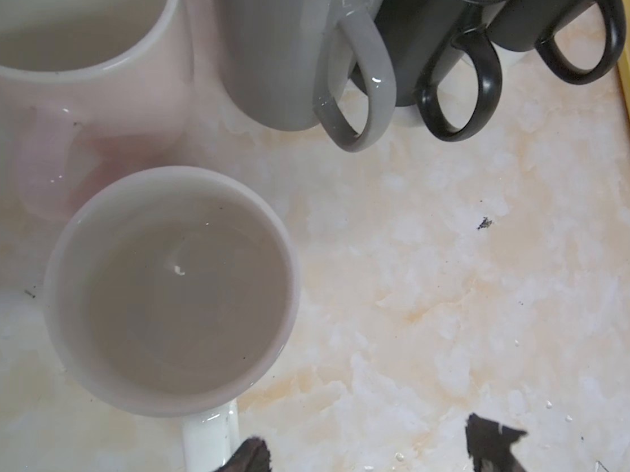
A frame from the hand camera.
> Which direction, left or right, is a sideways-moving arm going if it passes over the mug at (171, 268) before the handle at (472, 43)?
right
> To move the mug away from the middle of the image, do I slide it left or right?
left
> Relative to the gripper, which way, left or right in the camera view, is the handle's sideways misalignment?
right
